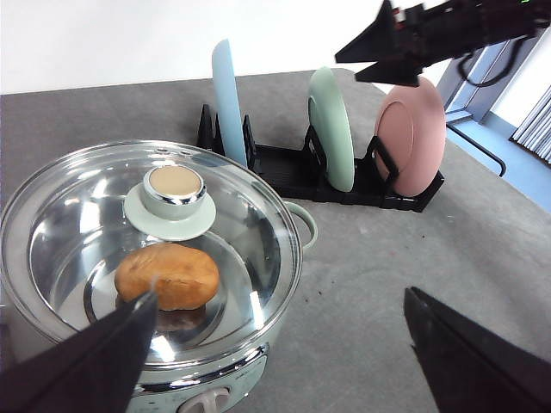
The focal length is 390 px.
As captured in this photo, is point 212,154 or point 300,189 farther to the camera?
point 300,189

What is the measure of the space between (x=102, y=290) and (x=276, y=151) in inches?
15.57

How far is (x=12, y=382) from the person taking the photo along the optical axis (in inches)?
2.96

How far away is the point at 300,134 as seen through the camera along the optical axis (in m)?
0.796

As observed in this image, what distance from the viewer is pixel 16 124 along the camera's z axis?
1.900 feet

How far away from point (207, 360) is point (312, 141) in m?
0.451

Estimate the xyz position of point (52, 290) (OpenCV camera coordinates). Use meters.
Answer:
(-0.205, 0.074, 0.344)

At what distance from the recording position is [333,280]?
0.538 metres

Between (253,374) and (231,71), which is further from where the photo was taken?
(231,71)

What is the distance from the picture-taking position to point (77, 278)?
38.1 centimetres

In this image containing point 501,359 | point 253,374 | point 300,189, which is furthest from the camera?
point 300,189

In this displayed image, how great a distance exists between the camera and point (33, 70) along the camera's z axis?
0.626 metres

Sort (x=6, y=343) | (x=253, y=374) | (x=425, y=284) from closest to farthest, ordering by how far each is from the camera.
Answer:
(x=253, y=374) < (x=6, y=343) < (x=425, y=284)

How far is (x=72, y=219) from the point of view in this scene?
0.363 meters

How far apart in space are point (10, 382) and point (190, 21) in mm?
783

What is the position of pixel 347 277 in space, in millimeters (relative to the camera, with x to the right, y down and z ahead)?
(85, 101, 549)

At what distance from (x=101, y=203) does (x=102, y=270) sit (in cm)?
7.2

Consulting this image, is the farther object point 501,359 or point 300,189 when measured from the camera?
point 300,189

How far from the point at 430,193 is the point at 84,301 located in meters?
0.552

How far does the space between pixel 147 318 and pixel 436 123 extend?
54.0 centimetres

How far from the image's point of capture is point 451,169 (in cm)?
87.9

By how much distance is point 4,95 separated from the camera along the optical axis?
618 mm

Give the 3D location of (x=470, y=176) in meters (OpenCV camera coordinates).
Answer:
(0.411, -0.065, 0.879)
